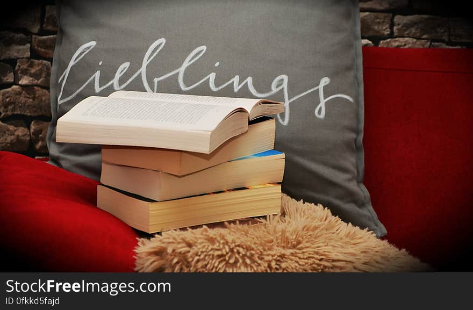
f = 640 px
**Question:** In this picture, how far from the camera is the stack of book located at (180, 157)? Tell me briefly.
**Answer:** The stack of book located at (180, 157) sits about 0.662 metres away.

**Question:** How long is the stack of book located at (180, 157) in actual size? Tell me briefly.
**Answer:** About 0.246 metres, I think.

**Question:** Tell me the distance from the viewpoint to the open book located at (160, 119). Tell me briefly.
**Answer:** Around 0.655 metres.

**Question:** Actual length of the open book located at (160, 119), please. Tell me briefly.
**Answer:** Looks like 0.234 metres.

